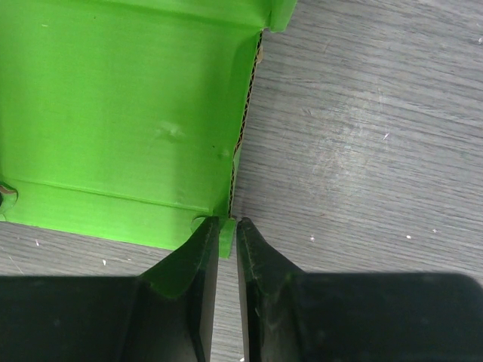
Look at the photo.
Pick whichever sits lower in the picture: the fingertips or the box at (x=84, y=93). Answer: the fingertips
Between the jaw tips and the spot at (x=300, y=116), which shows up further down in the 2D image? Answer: the jaw tips
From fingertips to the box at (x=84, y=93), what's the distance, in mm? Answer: 82 millimetres
